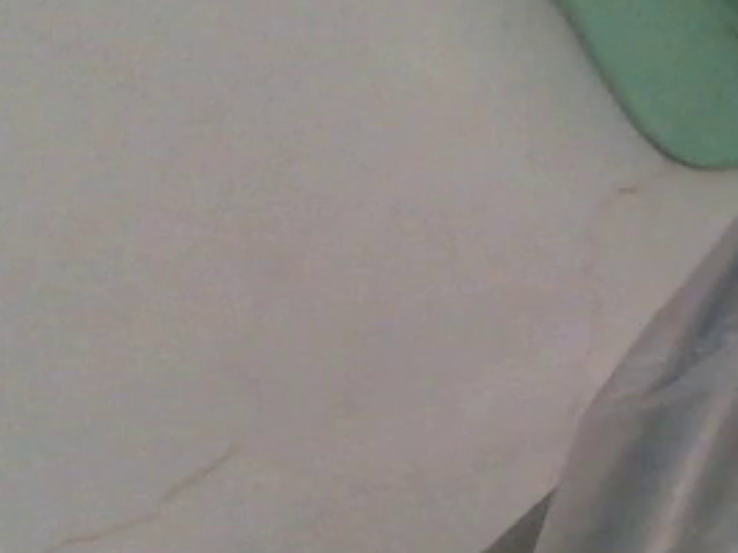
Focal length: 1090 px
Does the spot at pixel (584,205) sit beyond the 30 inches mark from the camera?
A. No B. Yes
A
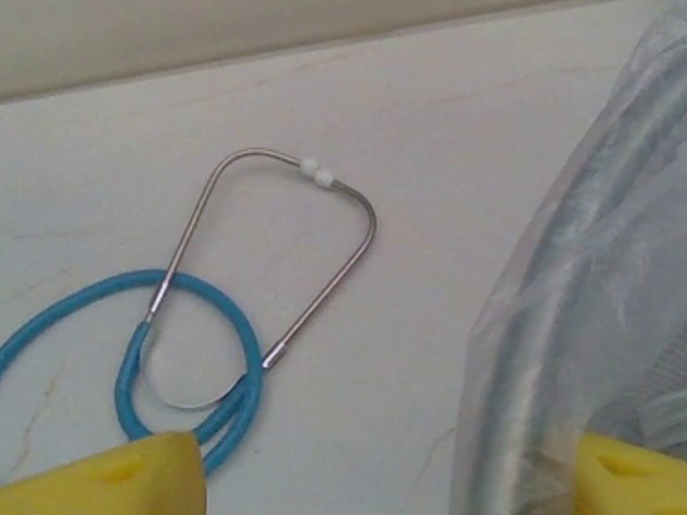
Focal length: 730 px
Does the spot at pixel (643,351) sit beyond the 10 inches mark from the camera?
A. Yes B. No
B
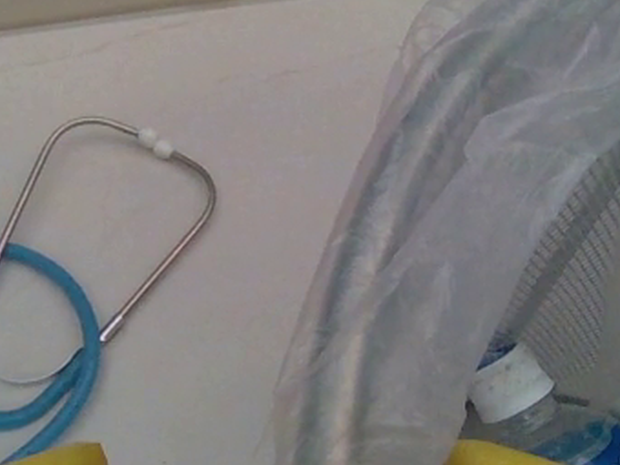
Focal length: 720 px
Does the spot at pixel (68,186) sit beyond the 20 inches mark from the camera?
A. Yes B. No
B
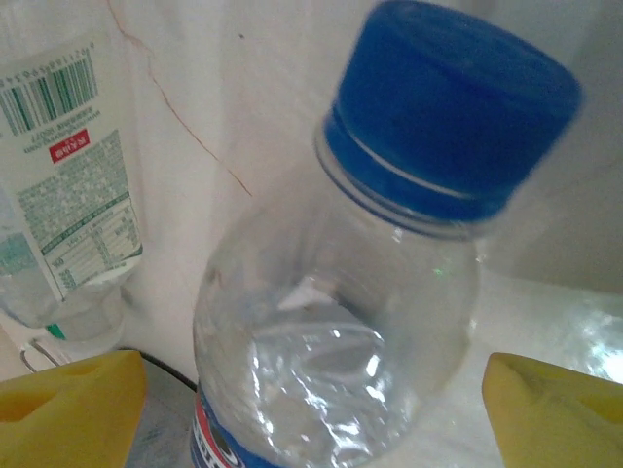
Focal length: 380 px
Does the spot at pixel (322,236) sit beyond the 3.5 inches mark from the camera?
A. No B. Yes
B
